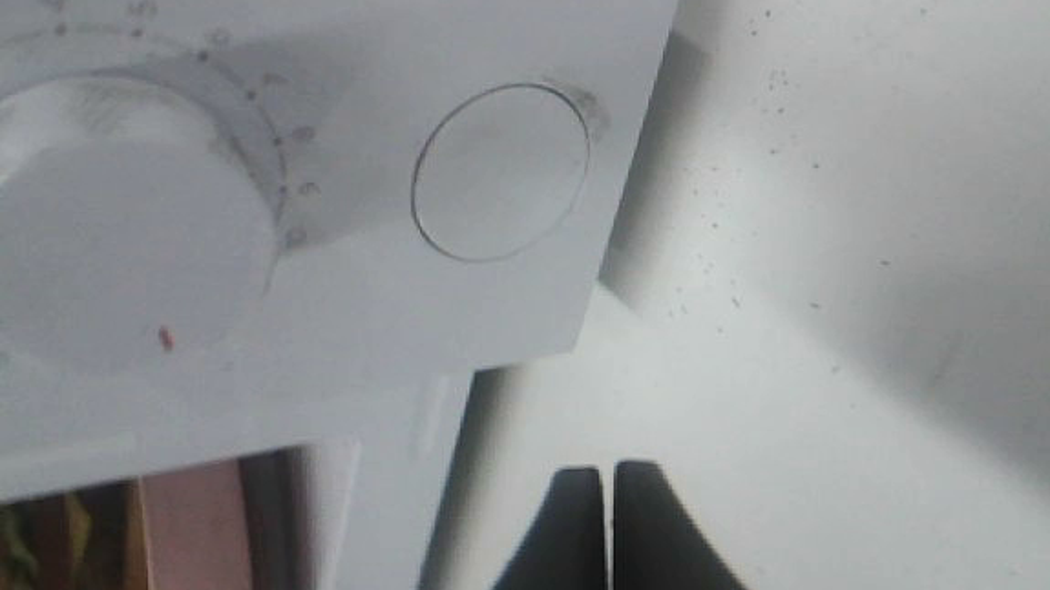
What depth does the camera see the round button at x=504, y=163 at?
about 16.1 centimeters

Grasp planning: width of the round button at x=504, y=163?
about 3.4 centimeters

